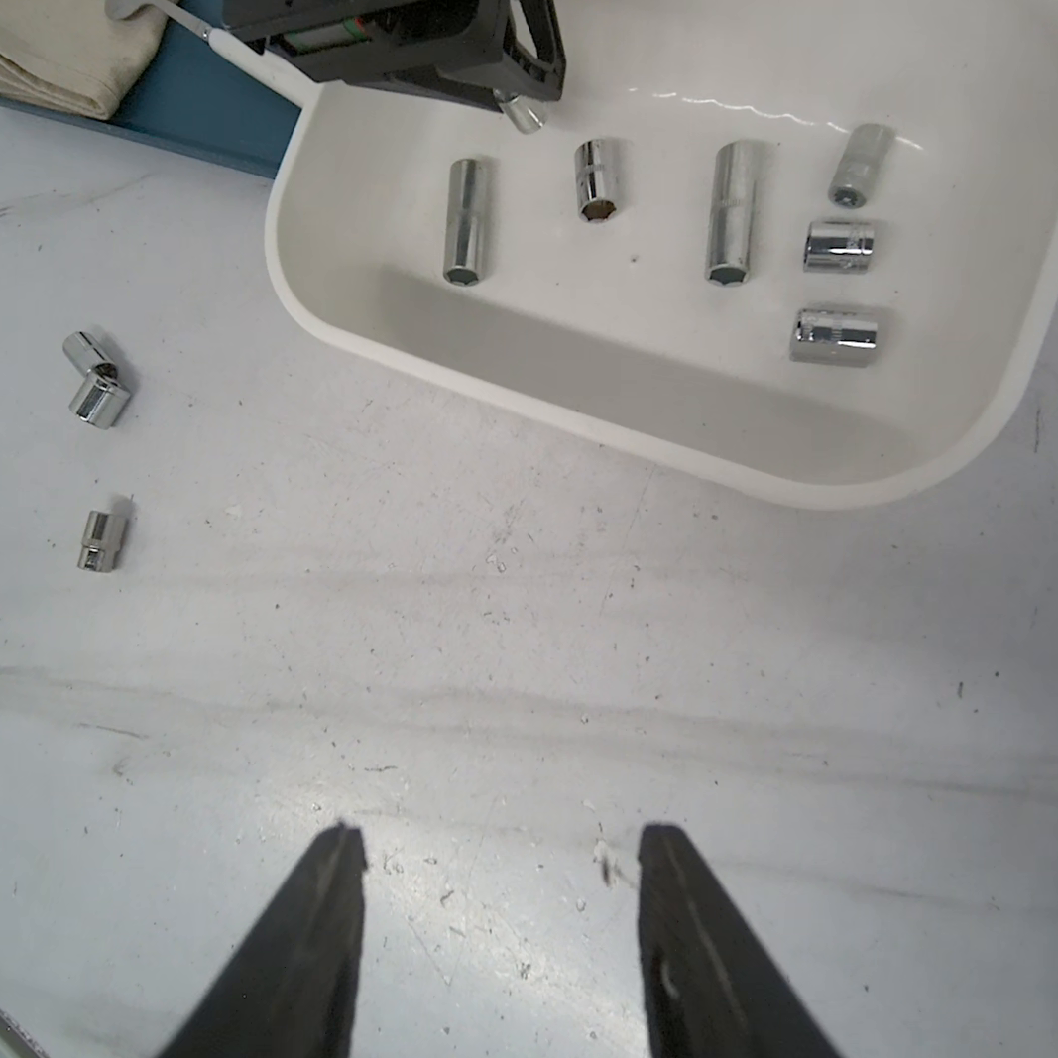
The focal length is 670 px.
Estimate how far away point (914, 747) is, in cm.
21.7
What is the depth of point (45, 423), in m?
0.345
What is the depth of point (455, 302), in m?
0.293
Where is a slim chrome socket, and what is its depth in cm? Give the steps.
Pixel: (740, 158)
Edge pixels: (723, 285), (741, 140)
Span in the image = √((741 − 723)² + (285 − 140)²) = 146 px
Physical span ≈ 5.4 cm
Distance = focal length × physical span / span in the image = 670 × 5.4 / 146 = 24.8 cm
